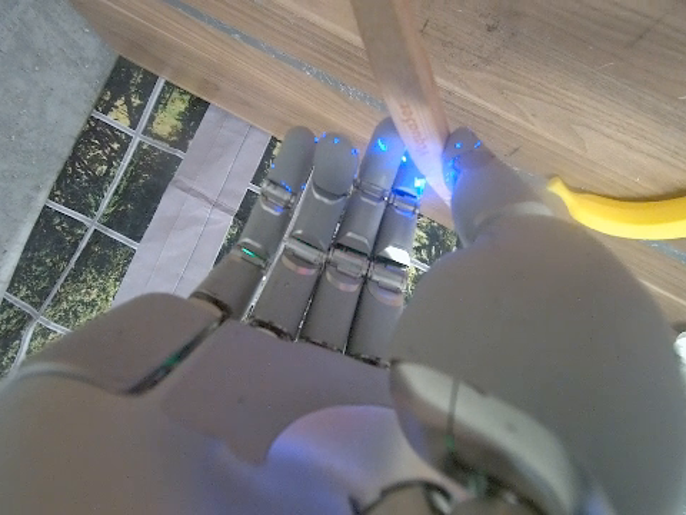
[INFO] nearer item, the spot at pixel (32,89) vs the spot at pixel (579,163): The spot at pixel (579,163)
[INFO] nearer item, the spot at pixel (0,281) vs the spot at pixel (339,25): The spot at pixel (339,25)
[INFO] nearer item, the spot at pixel (115,170) vs the spot at pixel (629,168): The spot at pixel (629,168)
